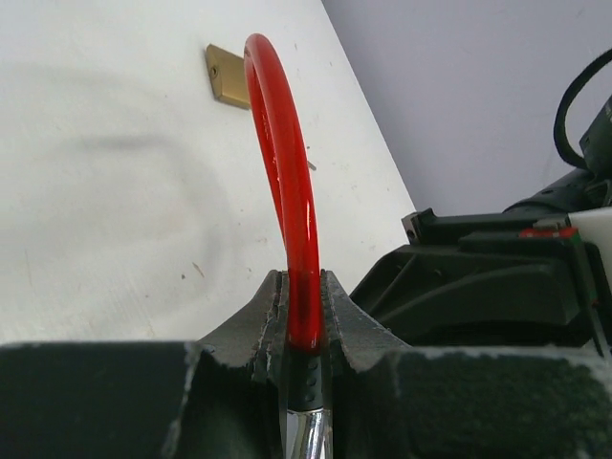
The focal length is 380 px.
Comparing the point at (139, 205) and the point at (539, 178), the more distant object is the point at (539, 178).
Comparing the point at (511, 69) and the point at (229, 73), the more distant object is the point at (511, 69).
Comparing the point at (38, 269) and the point at (537, 404), the more distant object is the point at (38, 269).
